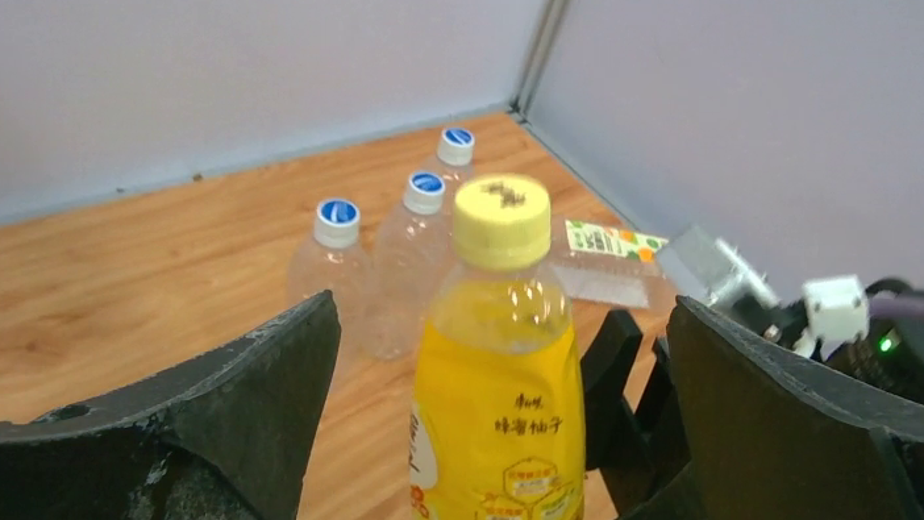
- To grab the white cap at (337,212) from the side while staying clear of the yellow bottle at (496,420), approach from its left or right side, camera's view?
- left
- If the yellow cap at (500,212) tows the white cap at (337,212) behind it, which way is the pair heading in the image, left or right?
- right
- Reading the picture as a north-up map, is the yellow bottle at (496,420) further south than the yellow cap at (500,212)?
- yes
